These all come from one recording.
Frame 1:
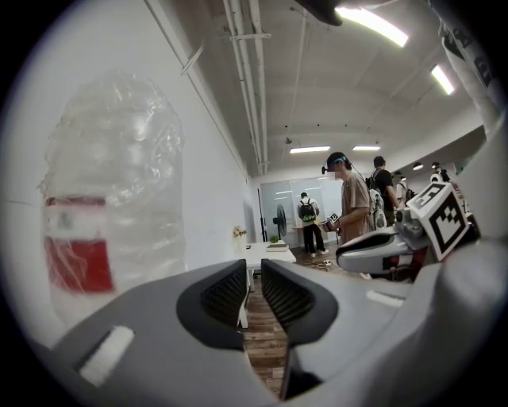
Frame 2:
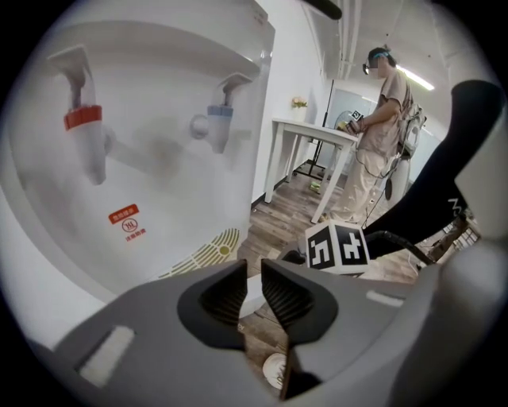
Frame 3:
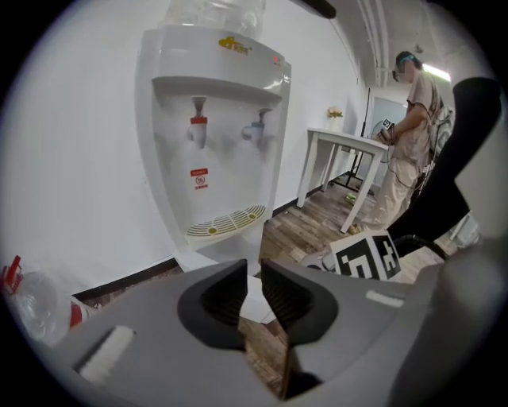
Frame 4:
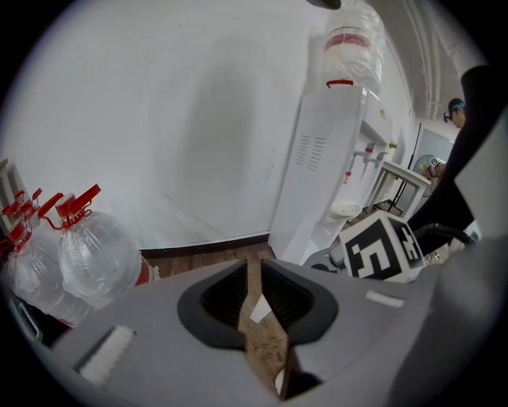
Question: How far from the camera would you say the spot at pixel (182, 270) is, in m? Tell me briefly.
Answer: Depth: 0.51 m.

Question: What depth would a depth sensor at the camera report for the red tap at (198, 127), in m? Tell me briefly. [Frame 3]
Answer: It's 0.15 m away.

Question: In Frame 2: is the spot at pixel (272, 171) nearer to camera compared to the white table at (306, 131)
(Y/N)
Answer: N

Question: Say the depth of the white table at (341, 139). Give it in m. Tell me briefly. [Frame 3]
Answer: I'd estimate 0.70 m.

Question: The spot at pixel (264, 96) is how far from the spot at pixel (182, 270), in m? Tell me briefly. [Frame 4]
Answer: About 0.85 m, straight-line.

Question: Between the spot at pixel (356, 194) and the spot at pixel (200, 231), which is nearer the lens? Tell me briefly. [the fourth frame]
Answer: That's the spot at pixel (356, 194).

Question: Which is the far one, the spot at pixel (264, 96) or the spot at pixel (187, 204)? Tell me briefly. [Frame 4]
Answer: The spot at pixel (187, 204) is further.

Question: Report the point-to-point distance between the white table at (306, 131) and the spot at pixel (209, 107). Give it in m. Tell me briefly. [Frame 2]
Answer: I'd say 0.86 m.

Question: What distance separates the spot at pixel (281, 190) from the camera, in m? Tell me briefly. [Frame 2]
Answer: Roughly 1.45 m.

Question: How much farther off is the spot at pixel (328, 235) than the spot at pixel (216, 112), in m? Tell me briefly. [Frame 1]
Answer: That's about 2.41 m.

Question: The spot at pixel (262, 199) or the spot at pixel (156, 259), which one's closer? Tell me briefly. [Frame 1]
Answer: Going with the spot at pixel (156, 259).

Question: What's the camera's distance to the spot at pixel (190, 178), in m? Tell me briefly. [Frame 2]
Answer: It's about 0.15 m away.

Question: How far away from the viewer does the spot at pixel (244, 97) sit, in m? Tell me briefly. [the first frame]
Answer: Roughly 1.31 m from the viewpoint.

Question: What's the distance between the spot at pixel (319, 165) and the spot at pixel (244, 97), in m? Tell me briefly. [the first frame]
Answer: Around 3.68 m.

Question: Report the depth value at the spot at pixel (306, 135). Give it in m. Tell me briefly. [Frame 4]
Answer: Close to 0.40 m.

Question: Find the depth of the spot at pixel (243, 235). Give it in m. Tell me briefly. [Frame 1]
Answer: I'd say 1.44 m.

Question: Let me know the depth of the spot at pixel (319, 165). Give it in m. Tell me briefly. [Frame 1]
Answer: It's about 4.01 m away.

